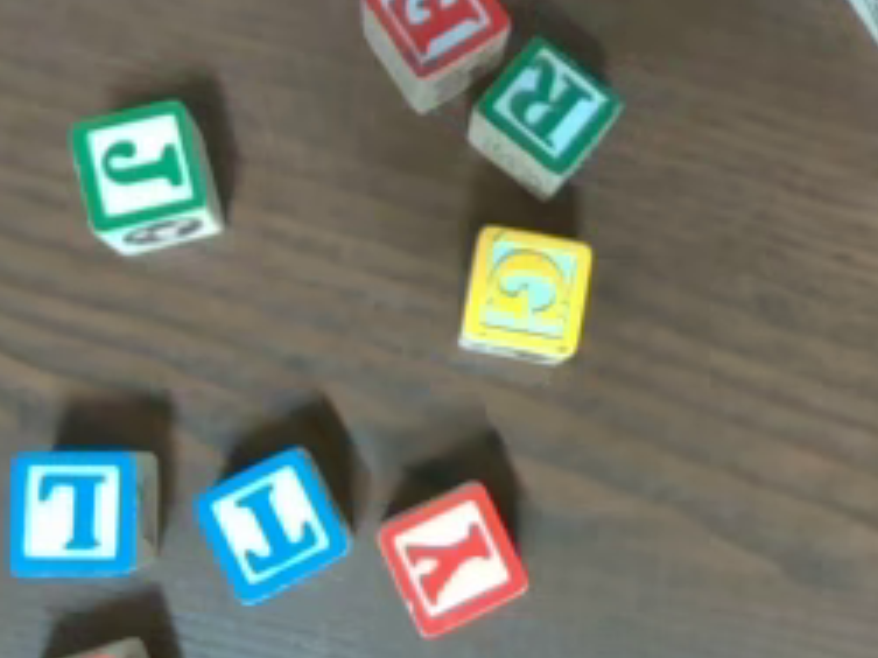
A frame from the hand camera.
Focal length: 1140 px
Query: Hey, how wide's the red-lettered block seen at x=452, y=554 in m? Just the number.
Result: 0.030
